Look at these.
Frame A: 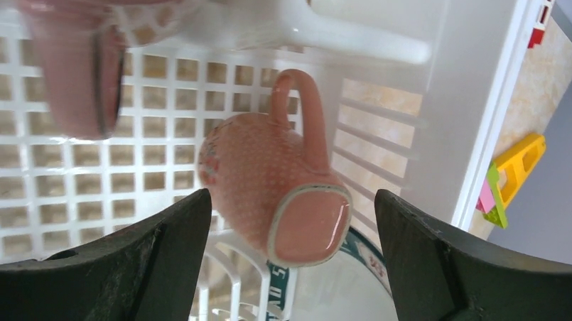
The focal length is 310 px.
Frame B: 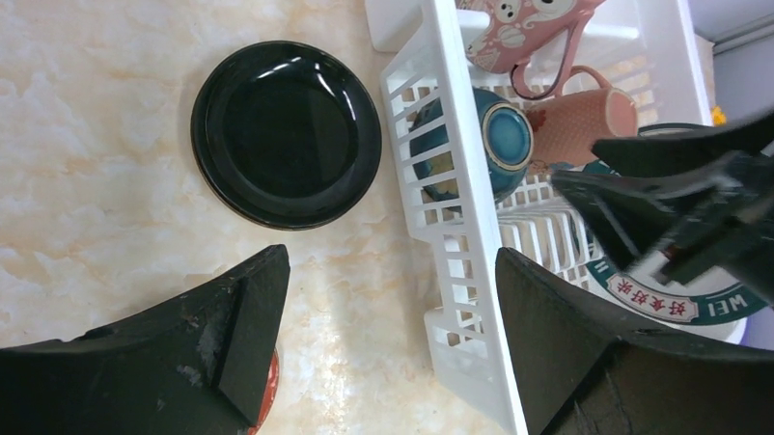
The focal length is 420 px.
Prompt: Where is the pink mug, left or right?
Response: Right.

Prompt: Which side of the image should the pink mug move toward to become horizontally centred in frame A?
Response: Right.

